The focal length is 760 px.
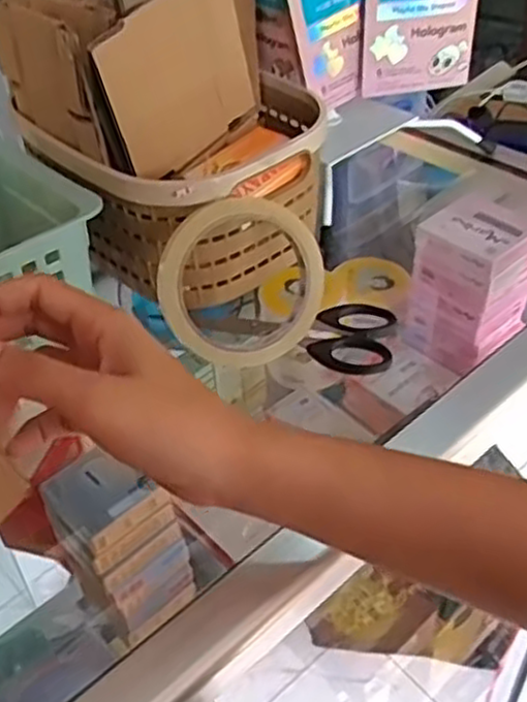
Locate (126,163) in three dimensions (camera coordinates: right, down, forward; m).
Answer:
(-0.080, -0.110, 0.442)

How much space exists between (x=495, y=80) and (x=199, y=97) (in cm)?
96.6

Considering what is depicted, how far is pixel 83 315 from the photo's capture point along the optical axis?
314 millimetres

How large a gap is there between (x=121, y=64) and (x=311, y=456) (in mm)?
238

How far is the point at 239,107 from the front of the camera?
0.485 meters

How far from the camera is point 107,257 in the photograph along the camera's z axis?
501 mm

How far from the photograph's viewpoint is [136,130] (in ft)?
1.406

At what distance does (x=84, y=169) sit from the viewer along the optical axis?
45.4cm

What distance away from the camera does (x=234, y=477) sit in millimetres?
300

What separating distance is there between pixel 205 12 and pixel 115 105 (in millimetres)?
78

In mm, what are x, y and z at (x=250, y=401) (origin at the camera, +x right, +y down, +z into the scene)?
(-12, 46, 710)

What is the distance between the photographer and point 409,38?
501mm

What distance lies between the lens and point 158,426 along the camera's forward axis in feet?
0.961

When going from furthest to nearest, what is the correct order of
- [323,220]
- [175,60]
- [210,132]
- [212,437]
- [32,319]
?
[323,220], [210,132], [175,60], [32,319], [212,437]

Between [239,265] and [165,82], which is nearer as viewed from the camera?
[165,82]

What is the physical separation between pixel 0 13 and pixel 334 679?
116.4 cm

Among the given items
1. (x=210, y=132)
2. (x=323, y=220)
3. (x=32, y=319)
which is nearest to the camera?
(x=32, y=319)

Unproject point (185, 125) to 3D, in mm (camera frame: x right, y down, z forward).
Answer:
(-47, -137, 456)

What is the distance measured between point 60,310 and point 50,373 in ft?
0.134

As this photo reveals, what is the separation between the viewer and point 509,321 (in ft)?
2.235

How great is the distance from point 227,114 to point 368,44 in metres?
0.108

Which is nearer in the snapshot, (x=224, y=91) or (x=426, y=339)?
(x=224, y=91)
